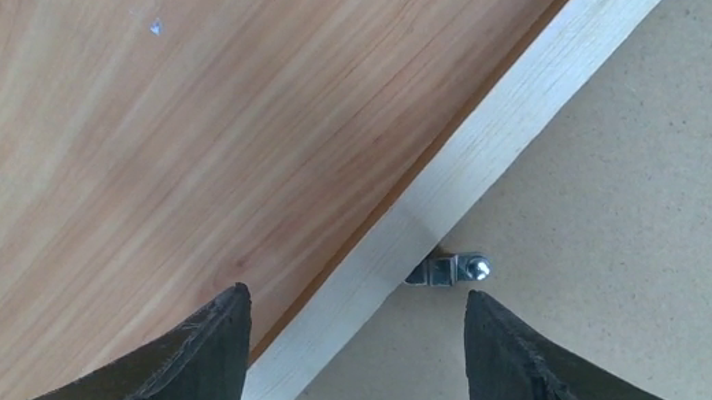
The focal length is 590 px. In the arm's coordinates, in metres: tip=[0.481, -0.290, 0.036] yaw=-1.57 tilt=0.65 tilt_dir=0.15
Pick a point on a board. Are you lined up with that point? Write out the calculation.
Board: at (114, 95)
Going straight down, the gripper lands at: (359, 289)
Error right in the image ≈ -0.067 m
Error up in the image ≈ 0.049 m
Image right, in the arm's axes = (cos(yaw), sin(yaw)) = (cos(-1.57), sin(-1.57)) = (0.001, -1.000)
Image up, in the arm's axes = (-sin(yaw), cos(yaw)) = (1.000, 0.001)
Move = error right · image right + error up · image up = -0.067 · (0.001, -1.000) + 0.049 · (1.000, 0.001) = (0.049, 0.067) m
New position = tip + move = (0.481, -0.290) + (0.049, 0.067) = (0.530, -0.223) m
Distance to move = √(0.049² + 0.067²) = 0.083 m
Lined up (within 0.02 m)? 0.083 ≥ 0.02, so no
